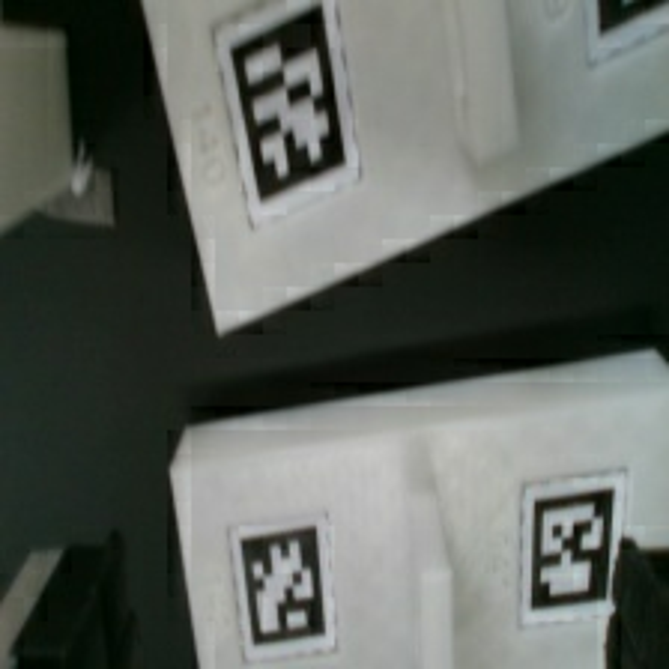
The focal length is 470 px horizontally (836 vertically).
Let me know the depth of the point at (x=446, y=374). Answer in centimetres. 12.5 centimetres
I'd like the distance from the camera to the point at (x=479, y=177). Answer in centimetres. 10.1 centimetres
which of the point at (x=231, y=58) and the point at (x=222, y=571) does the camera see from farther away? The point at (x=222, y=571)
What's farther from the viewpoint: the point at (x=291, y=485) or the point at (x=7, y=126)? The point at (x=291, y=485)
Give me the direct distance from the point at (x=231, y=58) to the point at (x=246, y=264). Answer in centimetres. 2.5 centimetres
